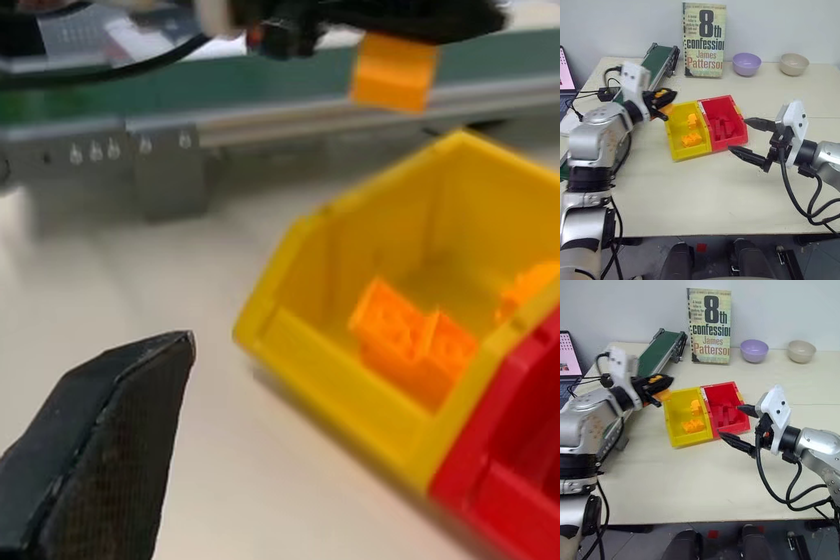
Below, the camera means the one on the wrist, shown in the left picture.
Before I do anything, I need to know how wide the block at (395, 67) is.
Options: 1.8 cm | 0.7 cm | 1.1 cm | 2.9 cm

2.9 cm

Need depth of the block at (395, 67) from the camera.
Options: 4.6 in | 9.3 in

9.3 in

